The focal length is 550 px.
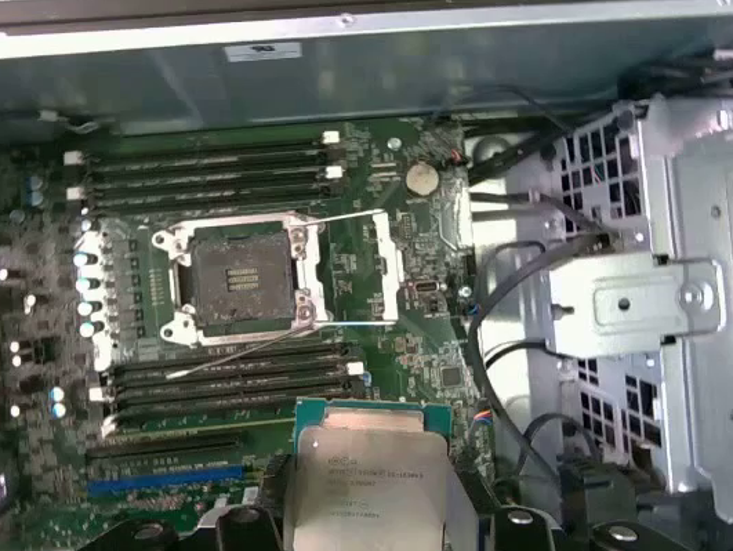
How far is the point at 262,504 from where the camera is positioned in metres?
0.123

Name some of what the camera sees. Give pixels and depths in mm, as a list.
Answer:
- empty socket (238, 285): 325 mm
- cpu (362, 495): 156 mm
- metal drive cage (672, 297): 273 mm

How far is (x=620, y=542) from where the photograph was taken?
0.107 meters

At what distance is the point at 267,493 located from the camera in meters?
0.130

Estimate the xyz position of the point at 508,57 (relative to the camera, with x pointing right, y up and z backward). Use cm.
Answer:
(6.3, 9.7, -24.4)

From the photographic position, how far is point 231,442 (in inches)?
12.90

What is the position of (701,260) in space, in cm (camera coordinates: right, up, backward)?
(16.5, 0.8, -27.5)

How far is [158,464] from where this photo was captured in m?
0.322

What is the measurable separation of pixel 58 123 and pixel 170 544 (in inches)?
10.27

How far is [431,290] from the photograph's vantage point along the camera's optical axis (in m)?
0.342

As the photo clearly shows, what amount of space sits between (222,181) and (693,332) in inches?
10.43

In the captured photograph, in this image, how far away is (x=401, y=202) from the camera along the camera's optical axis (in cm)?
33.9

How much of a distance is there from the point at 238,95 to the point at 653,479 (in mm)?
290

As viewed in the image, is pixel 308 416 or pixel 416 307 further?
pixel 416 307

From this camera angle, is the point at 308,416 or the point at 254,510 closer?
the point at 254,510

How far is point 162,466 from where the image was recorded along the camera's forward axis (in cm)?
32.2

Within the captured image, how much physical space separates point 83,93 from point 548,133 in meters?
0.272

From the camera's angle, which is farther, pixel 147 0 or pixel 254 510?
pixel 147 0
